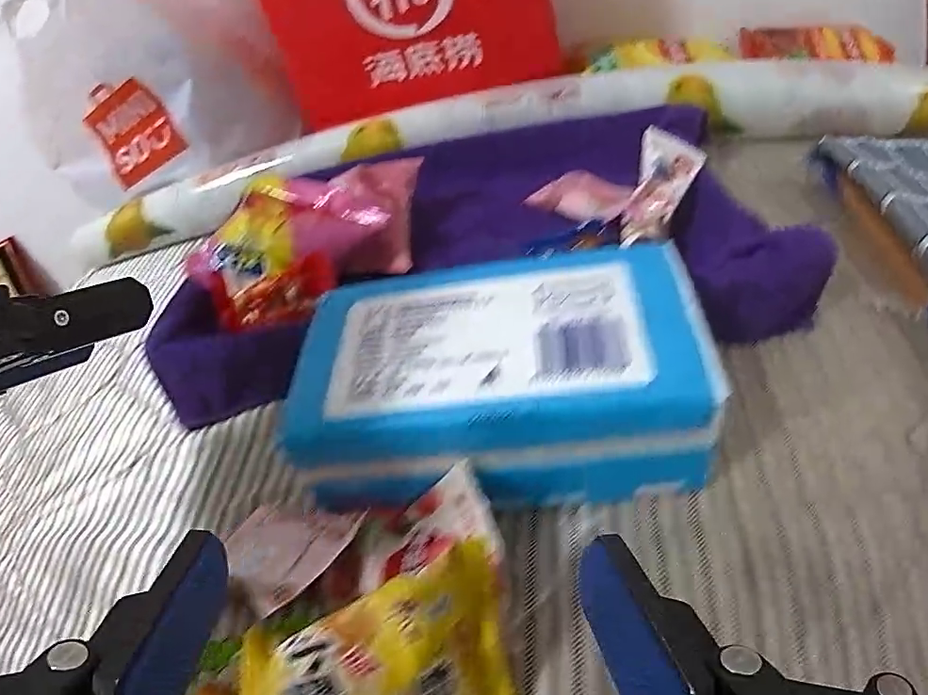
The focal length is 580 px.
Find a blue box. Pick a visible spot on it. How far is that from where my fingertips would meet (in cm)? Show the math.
Where the fingertips would meet: at (410, 549), depth ≈ 12.9 cm
Blue box: at (578, 379), depth ≈ 18.2 cm
Ahead = object depth - fingertip depth = 18.2 - 12.9 = 5.3 cm
Right of the fingertips ≈ 5.5 cm
Down from the fingertips ≈ -4.0 cm
Distance = sqrt(ahead^2 + right^2 + down^2) = sqrt(5.3^2 + 5.5^2 + (-4.0)^2) = 8.6 cm
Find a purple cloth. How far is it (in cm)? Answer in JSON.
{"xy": [757, 276], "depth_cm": 22.1}
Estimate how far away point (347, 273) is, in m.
0.338
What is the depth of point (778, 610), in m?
0.158
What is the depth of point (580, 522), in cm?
20.8
